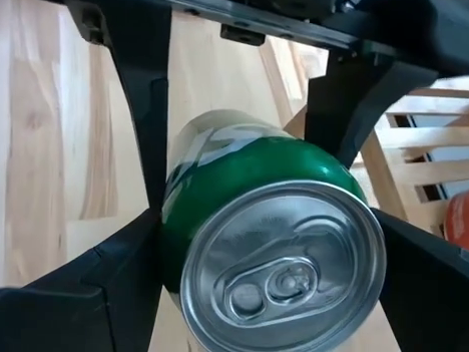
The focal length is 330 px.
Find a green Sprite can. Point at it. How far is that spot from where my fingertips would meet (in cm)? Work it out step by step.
Where the fingertips would meet: at (274, 224), depth ≈ 10.9 cm
Green Sprite can: at (273, 250), depth ≈ 8.0 cm
Ahead = object depth - fingertip depth = 8.0 - 10.9 = -2.9 cm
Right of the fingertips ≈ -0.3 cm
Down from the fingertips ≈ 0.1 cm
Distance = √(ahead² + right² + down²) = √((-2.9)² + (-0.3)² + 0.1²) = 2.9 cm
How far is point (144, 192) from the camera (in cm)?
32.3
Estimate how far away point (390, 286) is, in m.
0.088
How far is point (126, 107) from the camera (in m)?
0.354
